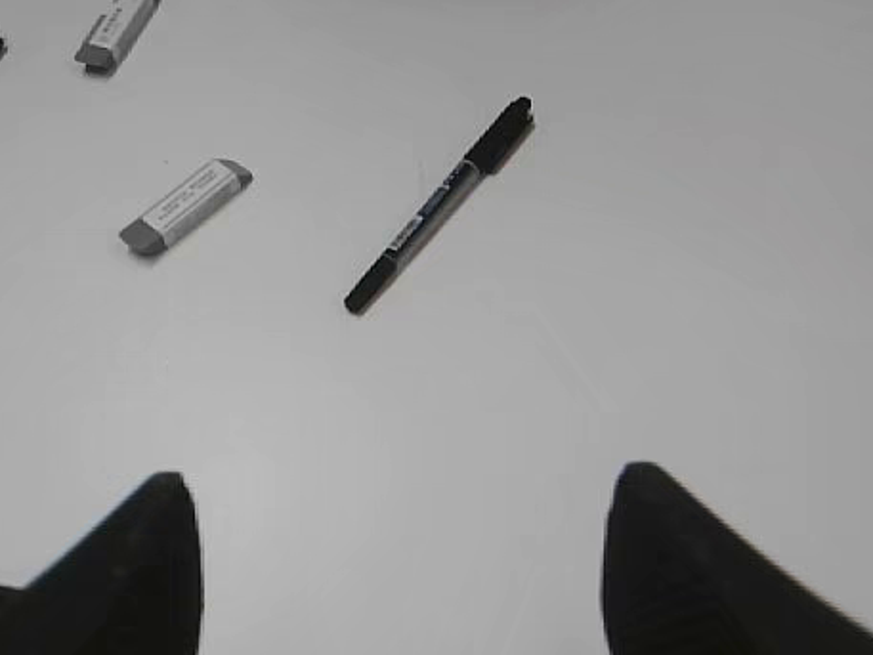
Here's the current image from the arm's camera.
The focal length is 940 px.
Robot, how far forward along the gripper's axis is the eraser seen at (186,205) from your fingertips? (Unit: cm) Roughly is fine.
roughly 30 centimeters
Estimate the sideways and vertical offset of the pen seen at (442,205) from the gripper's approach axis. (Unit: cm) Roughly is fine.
right 2 centimeters, down 4 centimeters
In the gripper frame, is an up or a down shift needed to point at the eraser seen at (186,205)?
down
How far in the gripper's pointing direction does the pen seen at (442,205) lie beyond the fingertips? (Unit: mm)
roughly 298 millimeters
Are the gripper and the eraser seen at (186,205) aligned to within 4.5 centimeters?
nope
